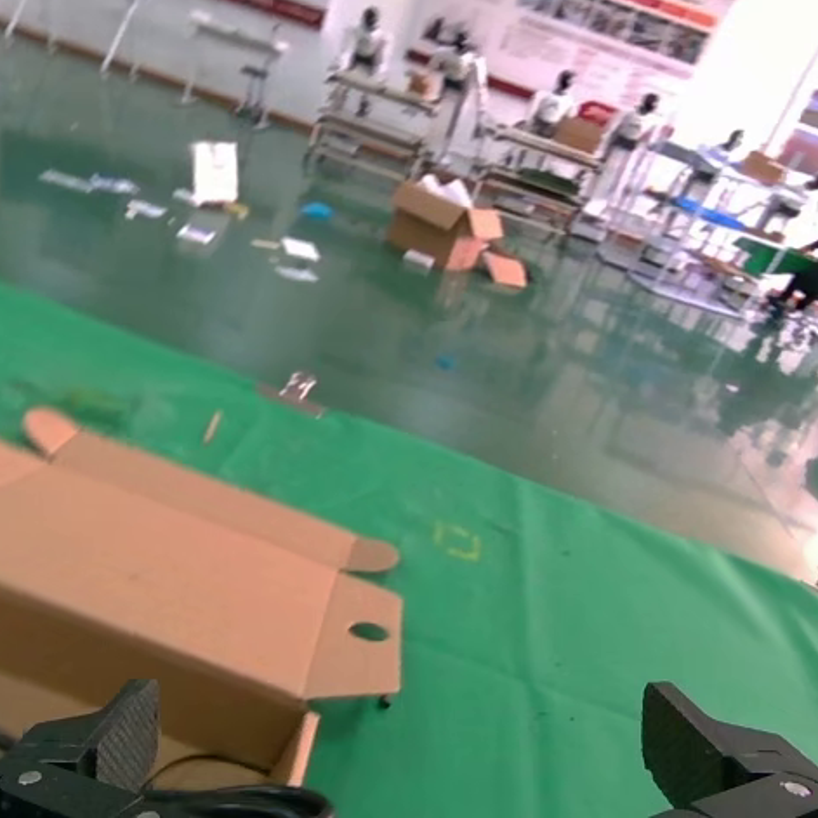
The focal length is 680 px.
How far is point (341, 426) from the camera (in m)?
0.691
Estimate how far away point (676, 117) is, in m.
5.760
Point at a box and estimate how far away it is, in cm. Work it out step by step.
Pixel: (431, 226)
Edge pixels: (395, 214), (485, 246)
Size in pixels = sqrt((485 - 395)^2 + (246 - 214)^2) = 96 px
Real size: about 61.8 cm
Distance = focal length * real size / size in pixels = 680 * 61.8 / 96 = 437.8 cm
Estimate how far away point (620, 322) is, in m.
4.851
